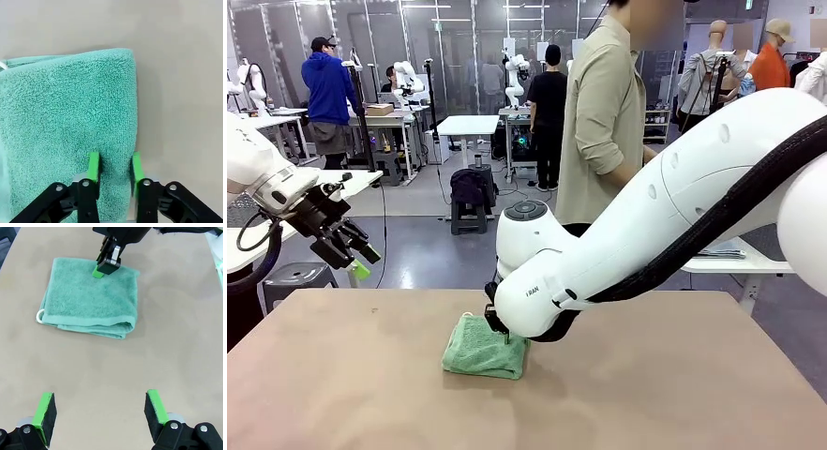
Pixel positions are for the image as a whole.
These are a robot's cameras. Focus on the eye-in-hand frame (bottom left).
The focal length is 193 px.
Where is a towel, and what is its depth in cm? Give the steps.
Position in the image: (85, 302)
Opposite edges: (46, 288), (136, 306)
Size in pixels = sqrt((136 - 46)**2 + (306 - 288)**2) = 92 px
True size ~ 19.2 cm
Distance from the camera = focal length * true size / size in pixels = 193 * 19.2 / 92 = 40.3 cm
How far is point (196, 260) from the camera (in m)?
0.483
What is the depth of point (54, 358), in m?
0.366
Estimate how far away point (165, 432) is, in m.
0.088
